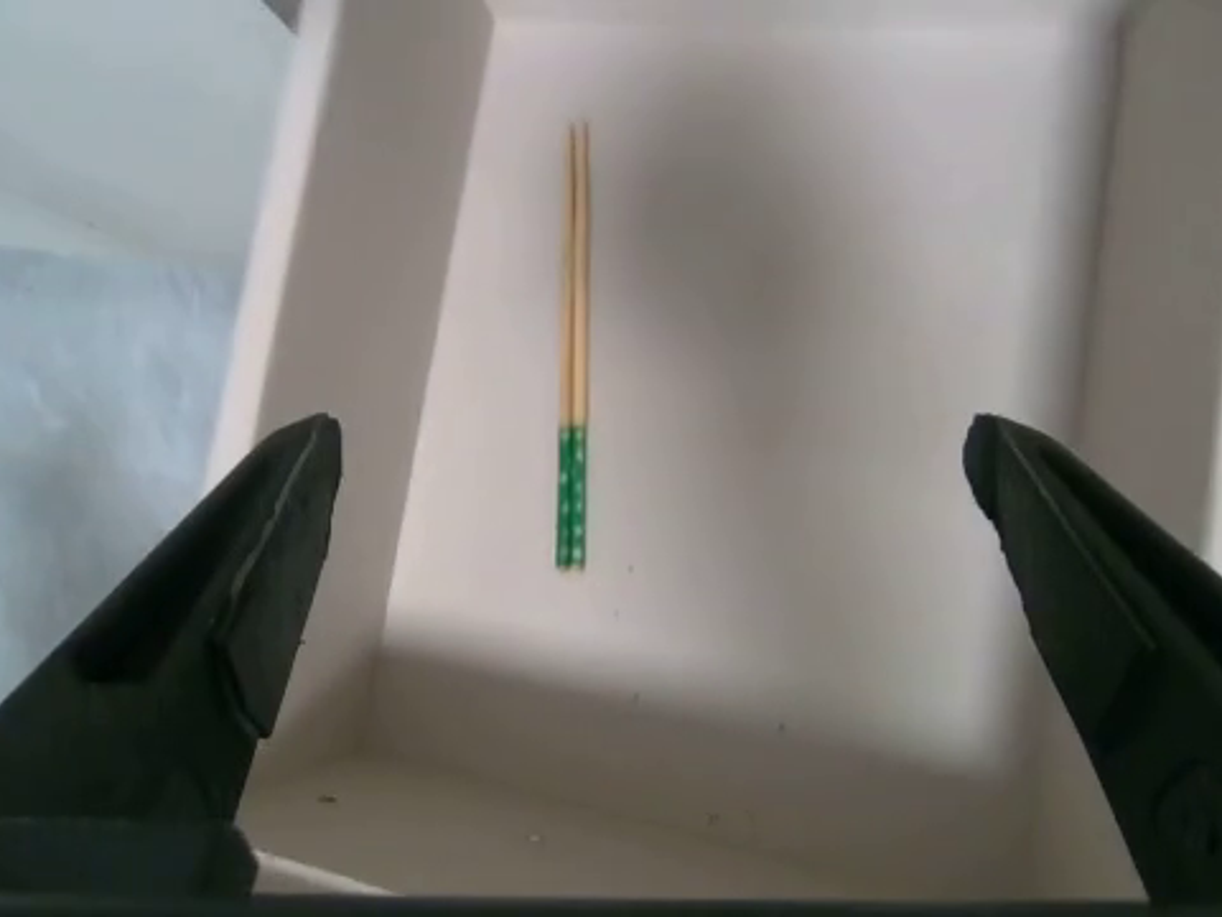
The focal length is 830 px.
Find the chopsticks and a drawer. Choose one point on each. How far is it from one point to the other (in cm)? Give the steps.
Chopsticks: at (571, 332), depth ~ 45.3 cm
Drawer: at (352, 332), depth ~ 40.3 cm
Offset in the image plane ~ 10.5 cm
Depth offset = 45.3 - 40.3 = 5.0 cm
Total distance = sqrt(offset in the image plane**2 + depth offset**2) = sqrt(10.5**2 + 5.0**2) = 11.6 cm
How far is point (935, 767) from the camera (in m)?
0.387
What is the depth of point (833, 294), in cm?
40.7
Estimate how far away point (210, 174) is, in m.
0.516
